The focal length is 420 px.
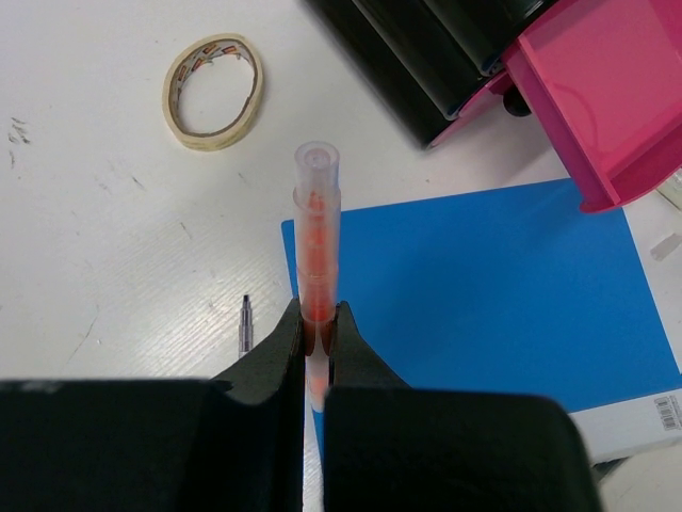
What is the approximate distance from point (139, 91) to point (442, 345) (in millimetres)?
336

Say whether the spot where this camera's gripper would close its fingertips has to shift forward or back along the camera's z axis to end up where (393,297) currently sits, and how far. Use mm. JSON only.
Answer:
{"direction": "forward", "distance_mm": 198}

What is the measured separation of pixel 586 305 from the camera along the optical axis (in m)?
0.362

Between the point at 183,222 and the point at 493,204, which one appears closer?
the point at 183,222

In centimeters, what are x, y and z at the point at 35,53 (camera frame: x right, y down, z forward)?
(-25.8, -17.4, 35.1)

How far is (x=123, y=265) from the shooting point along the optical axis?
0.335 m

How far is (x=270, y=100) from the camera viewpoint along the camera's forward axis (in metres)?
0.367

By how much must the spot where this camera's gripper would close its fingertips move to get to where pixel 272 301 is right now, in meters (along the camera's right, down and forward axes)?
(-0.049, 0.017, 0.194)

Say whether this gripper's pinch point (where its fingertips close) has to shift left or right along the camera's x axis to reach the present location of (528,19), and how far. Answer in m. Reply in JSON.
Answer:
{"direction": "right", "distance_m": 0.102}

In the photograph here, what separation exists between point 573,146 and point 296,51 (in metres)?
0.254

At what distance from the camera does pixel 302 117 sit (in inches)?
14.46

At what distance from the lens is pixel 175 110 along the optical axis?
35.0 cm

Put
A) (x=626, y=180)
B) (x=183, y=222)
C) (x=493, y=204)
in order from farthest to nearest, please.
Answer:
(x=493, y=204) → (x=183, y=222) → (x=626, y=180)

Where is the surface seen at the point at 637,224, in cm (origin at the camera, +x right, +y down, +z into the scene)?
(28.0, -3.2, 38.7)

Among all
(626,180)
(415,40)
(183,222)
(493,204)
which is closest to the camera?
(626,180)

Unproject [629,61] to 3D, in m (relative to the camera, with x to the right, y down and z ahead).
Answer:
(0.188, -0.128, 0.268)

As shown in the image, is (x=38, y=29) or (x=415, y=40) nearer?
(x=415, y=40)

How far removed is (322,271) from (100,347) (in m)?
0.299

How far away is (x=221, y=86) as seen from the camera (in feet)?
1.193

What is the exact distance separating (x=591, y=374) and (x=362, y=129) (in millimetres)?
288

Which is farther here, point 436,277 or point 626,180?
point 436,277

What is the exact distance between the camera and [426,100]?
12.81 inches

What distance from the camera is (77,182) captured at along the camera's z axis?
0.340 m

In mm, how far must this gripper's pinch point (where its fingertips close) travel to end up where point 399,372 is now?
207

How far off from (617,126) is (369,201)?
7.30 inches

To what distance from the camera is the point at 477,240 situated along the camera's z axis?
0.365 m

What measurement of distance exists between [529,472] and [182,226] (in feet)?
1.141
